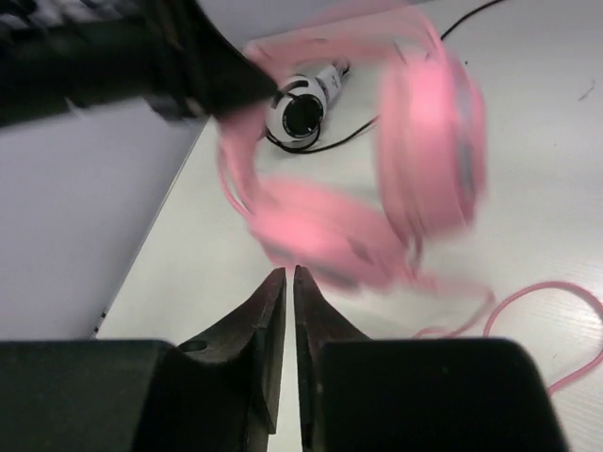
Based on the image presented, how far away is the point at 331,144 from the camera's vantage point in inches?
21.64

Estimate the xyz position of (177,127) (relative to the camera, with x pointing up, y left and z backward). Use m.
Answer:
(0.222, 0.275, -0.813)

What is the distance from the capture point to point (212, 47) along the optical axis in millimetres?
273

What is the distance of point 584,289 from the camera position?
1.020 feet

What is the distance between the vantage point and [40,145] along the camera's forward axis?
0.634 metres

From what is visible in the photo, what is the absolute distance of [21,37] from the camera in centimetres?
20.9

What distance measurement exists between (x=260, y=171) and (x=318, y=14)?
32.4 cm

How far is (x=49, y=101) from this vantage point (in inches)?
8.81

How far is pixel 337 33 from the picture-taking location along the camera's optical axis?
65.8cm

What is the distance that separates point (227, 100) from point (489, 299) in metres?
0.294

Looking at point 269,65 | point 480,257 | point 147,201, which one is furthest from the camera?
point 147,201

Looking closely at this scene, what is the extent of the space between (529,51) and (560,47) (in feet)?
0.101

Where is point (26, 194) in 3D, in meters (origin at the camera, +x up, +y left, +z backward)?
(0.059, 0.474, -0.631)

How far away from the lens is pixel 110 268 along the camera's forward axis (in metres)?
0.754

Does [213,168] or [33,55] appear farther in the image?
[213,168]

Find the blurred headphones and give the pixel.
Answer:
(415, 150)

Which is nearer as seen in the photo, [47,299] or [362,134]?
[362,134]

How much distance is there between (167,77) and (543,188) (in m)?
0.352
